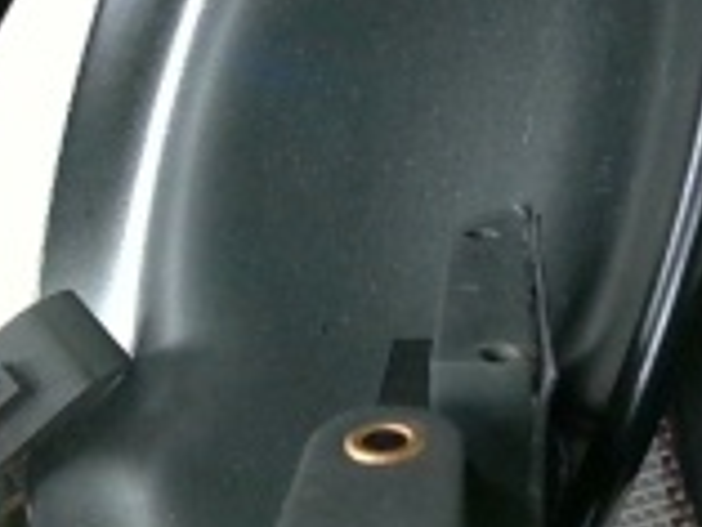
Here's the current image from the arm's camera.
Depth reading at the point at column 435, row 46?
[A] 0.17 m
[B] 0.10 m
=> A
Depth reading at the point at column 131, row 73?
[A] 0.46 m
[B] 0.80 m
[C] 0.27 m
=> C
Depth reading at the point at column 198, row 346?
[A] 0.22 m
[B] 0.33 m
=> A
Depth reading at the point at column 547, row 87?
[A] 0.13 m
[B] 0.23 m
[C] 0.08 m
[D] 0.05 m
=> A
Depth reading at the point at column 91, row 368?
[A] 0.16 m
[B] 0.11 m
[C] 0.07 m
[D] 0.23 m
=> D
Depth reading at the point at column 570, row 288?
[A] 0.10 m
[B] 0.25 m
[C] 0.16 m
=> A
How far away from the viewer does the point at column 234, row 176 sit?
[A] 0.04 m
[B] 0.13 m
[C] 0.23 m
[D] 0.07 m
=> C
